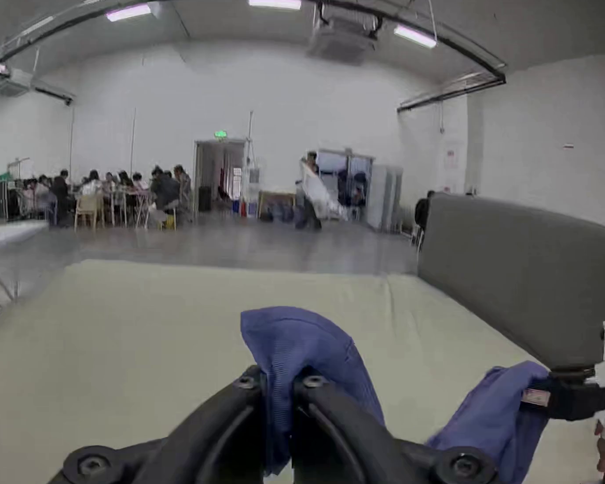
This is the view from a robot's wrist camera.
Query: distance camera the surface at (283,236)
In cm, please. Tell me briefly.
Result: Looking through the camera, the surface at (283,236) is about 493.4 cm away.
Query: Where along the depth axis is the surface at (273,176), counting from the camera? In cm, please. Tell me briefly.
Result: The distance from the camera to the surface at (273,176) is 681.6 cm.
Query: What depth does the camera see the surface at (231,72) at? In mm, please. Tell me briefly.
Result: The estimated depth of the surface at (231,72) from the camera is 5883 mm.
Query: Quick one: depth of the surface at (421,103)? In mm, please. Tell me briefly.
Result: From the lens, the surface at (421,103) is about 5818 mm away.
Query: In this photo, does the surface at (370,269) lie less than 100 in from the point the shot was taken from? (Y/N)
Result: N.
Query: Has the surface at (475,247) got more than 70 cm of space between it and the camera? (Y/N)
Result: Y.
